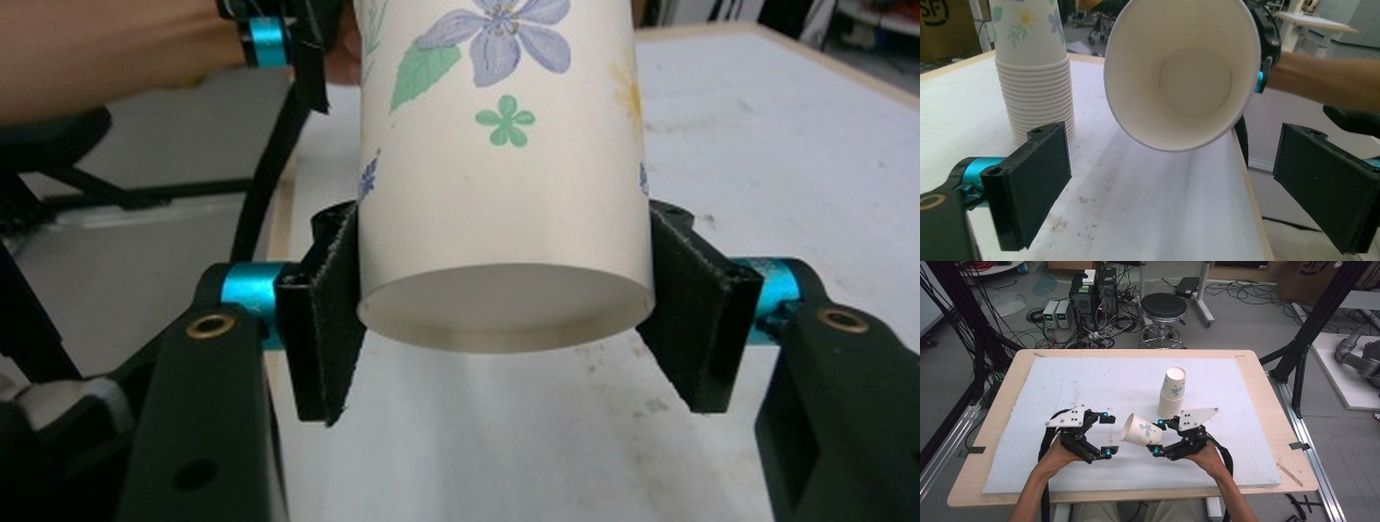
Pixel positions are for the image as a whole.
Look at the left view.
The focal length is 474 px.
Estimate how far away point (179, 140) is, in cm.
173.7
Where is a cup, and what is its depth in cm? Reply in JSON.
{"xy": [504, 164], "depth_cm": 7.6}
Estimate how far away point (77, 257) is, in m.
1.29
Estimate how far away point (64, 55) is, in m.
0.30
